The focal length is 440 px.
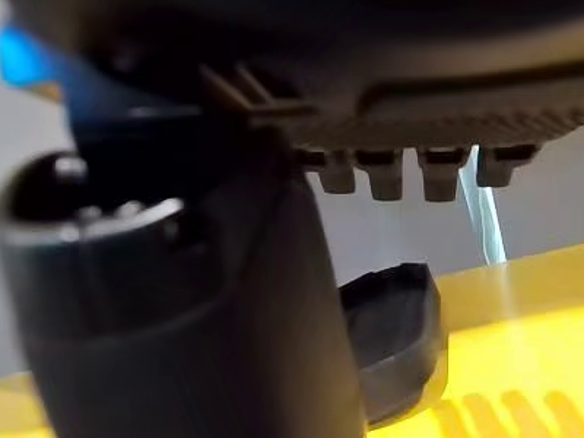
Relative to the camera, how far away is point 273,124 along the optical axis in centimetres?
6.7

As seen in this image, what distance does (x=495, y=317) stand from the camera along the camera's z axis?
13.50 inches

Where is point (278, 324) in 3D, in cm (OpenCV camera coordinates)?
(-0.2, 1.5, 6.1)

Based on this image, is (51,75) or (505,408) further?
(505,408)

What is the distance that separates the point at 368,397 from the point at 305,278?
0.225 m

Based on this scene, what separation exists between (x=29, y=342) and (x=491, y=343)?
0.314 m

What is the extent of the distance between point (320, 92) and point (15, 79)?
4.5 centimetres

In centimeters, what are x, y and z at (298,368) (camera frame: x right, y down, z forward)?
(0.1, 2.2, 6.4)

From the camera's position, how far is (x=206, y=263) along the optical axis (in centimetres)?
5.5

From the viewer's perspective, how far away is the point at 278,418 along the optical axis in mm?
60

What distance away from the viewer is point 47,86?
0.066 meters

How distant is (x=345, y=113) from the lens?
0.209ft

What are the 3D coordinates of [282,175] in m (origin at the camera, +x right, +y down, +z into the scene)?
(-0.001, -0.006, 0.067)

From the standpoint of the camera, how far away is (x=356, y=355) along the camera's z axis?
0.910 ft

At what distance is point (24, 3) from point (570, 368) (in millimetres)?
307

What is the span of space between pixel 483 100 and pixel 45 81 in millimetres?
59

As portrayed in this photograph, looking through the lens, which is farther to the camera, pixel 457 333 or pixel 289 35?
pixel 457 333

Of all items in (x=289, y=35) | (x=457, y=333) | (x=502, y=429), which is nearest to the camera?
(x=289, y=35)

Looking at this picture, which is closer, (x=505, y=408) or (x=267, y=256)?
(x=267, y=256)

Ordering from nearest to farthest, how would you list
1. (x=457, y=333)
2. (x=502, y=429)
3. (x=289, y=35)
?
(x=289, y=35) → (x=502, y=429) → (x=457, y=333)

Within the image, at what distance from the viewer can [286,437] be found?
6.1 cm

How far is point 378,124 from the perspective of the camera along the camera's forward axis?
0.067 meters
